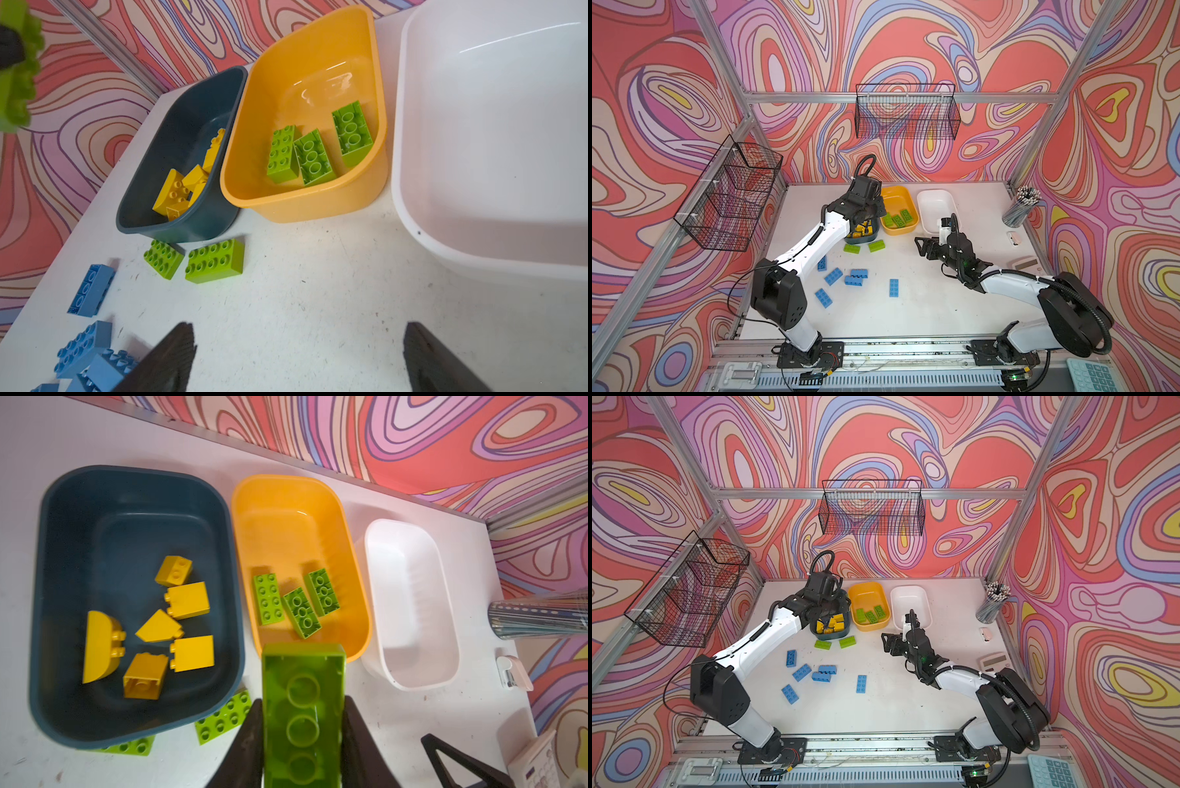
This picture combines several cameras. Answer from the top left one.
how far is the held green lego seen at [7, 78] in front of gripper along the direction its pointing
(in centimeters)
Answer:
9.1 centimeters
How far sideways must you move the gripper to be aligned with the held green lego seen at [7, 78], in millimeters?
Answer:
left: 154 millimeters
